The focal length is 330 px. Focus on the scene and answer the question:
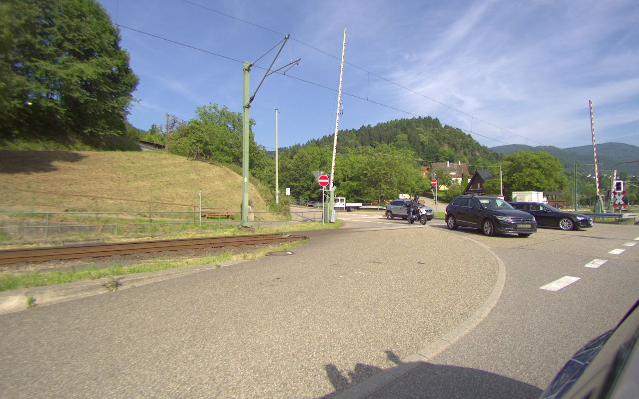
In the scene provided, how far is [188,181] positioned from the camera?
25761mm

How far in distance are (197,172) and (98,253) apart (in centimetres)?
2223

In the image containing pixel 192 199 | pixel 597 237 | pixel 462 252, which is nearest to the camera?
pixel 462 252

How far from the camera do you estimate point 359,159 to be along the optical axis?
57191 mm

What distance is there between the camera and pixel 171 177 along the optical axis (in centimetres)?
2555

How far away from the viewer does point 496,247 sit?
33.4ft

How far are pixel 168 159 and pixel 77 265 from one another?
27.2m

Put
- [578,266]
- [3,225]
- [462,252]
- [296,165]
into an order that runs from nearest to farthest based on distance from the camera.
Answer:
[578,266] → [462,252] → [3,225] → [296,165]

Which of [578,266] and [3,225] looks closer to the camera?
[578,266]

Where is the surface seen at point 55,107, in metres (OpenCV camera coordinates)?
(-20.88, -6.85, 26.59)

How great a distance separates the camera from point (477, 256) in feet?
27.6

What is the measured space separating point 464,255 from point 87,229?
13660mm

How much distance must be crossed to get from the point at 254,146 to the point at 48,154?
1038 inches

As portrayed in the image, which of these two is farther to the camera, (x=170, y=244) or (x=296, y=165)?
(x=296, y=165)

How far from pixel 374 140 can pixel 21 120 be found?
47.1m

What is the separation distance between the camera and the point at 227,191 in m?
26.7

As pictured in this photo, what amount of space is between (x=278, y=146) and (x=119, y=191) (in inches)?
469

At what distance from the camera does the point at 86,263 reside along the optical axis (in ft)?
24.2

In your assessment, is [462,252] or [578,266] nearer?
[578,266]

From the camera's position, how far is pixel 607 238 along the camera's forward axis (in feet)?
42.2

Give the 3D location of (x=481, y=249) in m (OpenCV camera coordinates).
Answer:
(4.79, 1.49, 9.53)

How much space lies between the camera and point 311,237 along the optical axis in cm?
1168

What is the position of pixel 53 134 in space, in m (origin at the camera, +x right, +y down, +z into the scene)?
(-22.76, -5.15, 28.75)
